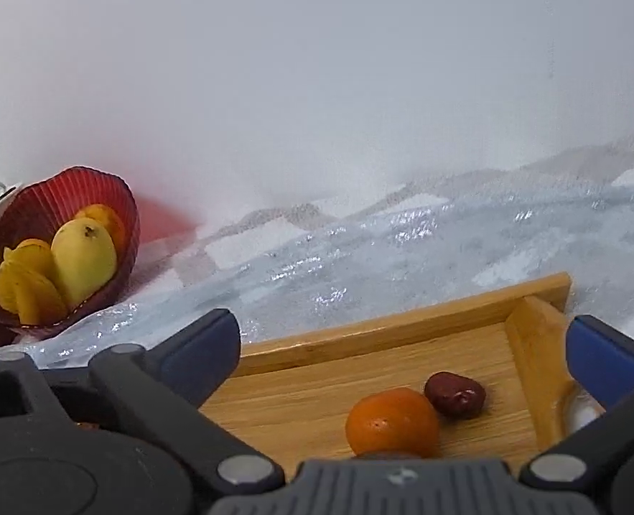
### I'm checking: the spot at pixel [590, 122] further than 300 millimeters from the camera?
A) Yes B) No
A) Yes

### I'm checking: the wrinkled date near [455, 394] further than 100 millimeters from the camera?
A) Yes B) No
A) Yes

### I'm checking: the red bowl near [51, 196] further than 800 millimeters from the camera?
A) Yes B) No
B) No

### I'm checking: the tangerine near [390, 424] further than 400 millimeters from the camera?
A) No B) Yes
A) No

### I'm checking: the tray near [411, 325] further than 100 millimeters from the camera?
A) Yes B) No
A) Yes

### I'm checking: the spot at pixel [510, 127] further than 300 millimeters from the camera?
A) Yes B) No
A) Yes

